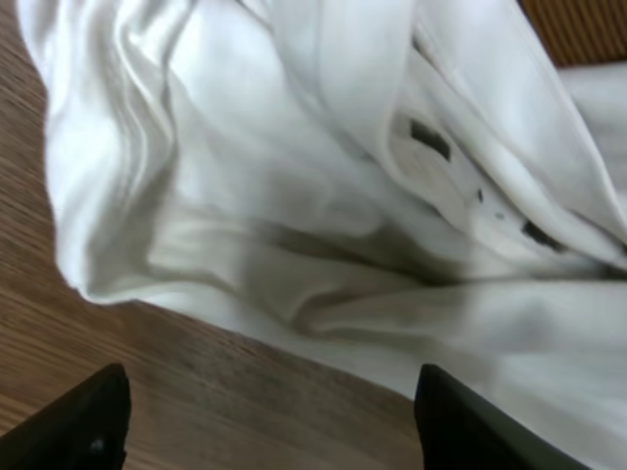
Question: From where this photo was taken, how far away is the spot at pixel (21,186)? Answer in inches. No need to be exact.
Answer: 4 in

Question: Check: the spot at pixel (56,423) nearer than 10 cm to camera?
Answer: yes

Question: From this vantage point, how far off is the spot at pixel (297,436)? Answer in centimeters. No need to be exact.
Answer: 18 cm

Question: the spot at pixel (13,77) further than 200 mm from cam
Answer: no

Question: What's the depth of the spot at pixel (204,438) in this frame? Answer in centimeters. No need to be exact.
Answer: 16 cm

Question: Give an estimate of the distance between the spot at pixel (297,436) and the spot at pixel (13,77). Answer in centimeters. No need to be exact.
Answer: 16 cm

